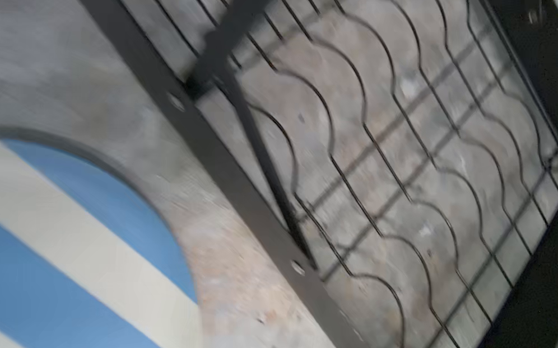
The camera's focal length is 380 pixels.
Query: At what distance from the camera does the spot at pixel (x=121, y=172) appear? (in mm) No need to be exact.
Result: 220 millimeters
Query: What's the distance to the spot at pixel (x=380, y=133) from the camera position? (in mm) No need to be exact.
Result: 279 millimeters
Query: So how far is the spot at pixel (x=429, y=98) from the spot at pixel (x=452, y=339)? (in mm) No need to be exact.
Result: 180 millimeters
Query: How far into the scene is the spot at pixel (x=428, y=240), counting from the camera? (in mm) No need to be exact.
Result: 287 millimeters
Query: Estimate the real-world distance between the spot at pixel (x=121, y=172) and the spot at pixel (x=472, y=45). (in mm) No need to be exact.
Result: 304 millimeters
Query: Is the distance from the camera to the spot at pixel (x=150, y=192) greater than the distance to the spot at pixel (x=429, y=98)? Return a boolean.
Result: False
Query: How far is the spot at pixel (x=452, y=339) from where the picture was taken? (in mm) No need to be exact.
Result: 288 millimeters
